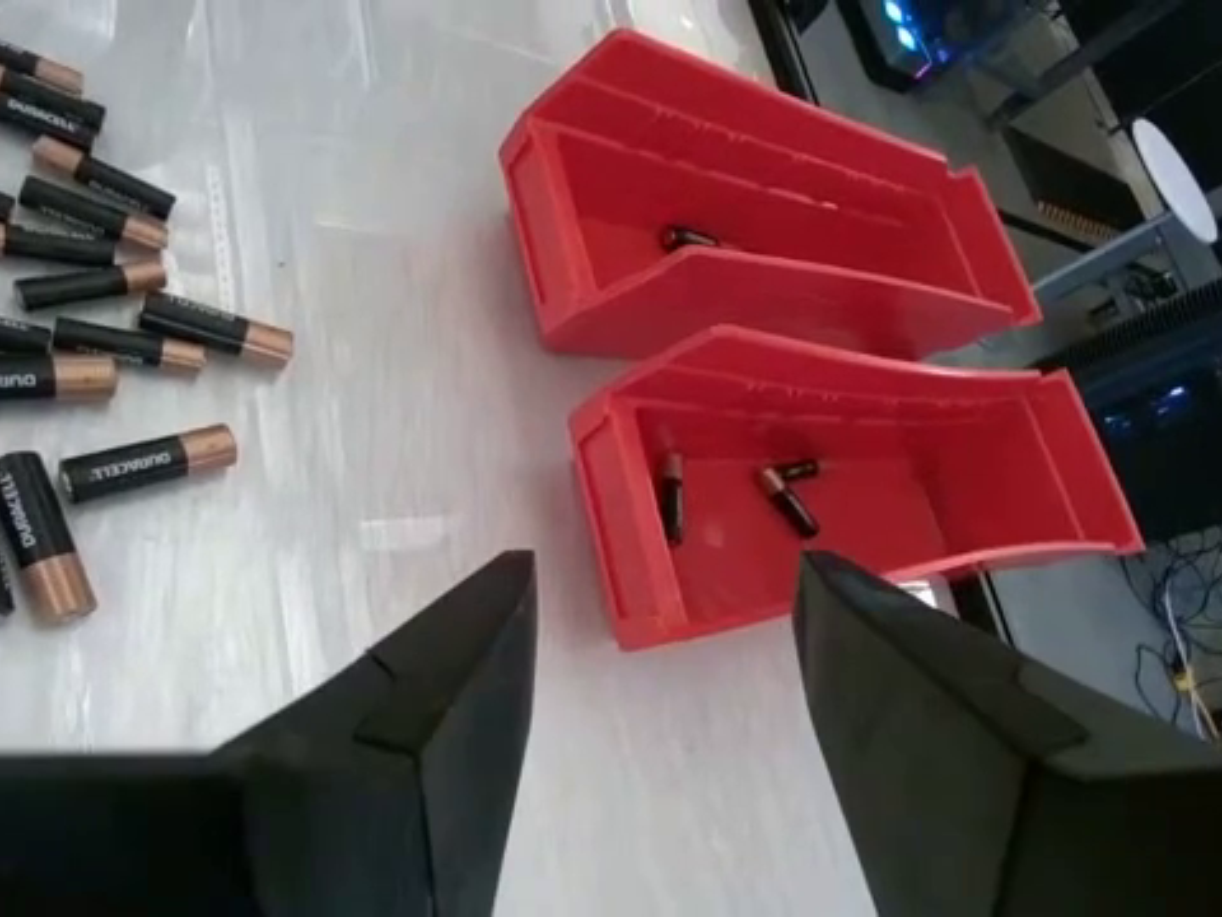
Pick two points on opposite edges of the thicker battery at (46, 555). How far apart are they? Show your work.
Physical size ≈ 4.9 cm
Endpoints: (8, 457), (72, 621)
Size in pixels = √((72 - 8)² + (621 - 457)²) = 176 px
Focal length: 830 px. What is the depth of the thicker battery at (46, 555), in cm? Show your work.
Depth = focal length · physical size / size in pixels = 830 · 4.9 / 176 = 23.1 cm
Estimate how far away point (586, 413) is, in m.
0.322
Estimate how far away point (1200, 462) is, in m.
2.717
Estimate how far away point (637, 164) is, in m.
0.396
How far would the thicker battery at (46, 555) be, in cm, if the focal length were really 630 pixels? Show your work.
Depth = focal length · physical size / size in pixels = 630 · 4.9 / 176 = 17.5 cm
